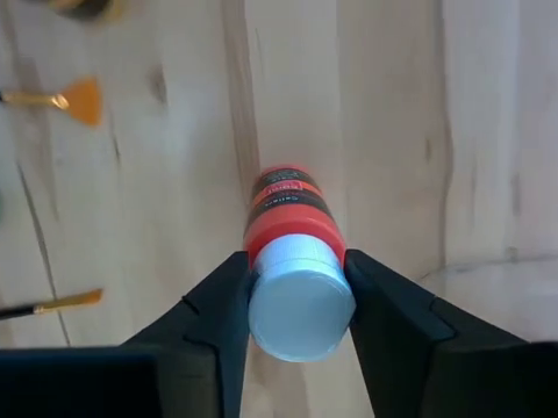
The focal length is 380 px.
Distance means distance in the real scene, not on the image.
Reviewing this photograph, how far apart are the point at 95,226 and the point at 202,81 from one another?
101mm

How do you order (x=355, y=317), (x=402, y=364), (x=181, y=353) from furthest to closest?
1. (x=355, y=317)
2. (x=402, y=364)
3. (x=181, y=353)

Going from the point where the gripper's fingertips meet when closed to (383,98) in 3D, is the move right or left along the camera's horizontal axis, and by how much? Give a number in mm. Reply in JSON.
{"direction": "right", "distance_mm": 45}

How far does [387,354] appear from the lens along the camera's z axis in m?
0.081

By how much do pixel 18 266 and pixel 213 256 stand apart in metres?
0.116

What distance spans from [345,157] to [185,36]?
101 mm

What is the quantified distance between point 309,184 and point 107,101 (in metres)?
0.119

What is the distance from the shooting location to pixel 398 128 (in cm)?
19.7

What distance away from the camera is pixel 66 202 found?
20.6 centimetres

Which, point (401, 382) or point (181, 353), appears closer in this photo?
point (181, 353)

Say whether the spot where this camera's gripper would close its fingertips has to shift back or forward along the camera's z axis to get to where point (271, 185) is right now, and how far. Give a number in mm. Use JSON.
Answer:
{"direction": "forward", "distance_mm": 34}

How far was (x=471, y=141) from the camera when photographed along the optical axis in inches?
7.83

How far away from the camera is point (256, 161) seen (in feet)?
0.660

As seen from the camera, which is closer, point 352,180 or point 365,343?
point 365,343

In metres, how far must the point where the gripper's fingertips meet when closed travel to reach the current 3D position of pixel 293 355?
0.025

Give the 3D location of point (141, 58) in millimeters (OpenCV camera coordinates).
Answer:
(-69, -76, 187)

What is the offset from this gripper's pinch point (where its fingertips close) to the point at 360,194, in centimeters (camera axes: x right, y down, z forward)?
(3.7, -2.5, 9.7)

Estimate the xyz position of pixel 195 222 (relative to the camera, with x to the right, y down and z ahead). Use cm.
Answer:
(-4.6, 0.7, 21.0)

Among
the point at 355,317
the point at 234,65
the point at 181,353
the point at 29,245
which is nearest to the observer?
the point at 181,353

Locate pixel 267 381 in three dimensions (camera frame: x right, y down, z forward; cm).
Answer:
(-0.7, 10.9, 23.9)

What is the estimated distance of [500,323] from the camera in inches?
8.97

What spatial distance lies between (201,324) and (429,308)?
4.2cm

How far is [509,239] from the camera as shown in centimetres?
21.4

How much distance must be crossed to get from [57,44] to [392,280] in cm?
19.5

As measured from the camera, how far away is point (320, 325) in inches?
3.58

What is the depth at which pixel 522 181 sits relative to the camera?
0.672ft

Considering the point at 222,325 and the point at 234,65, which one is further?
the point at 234,65
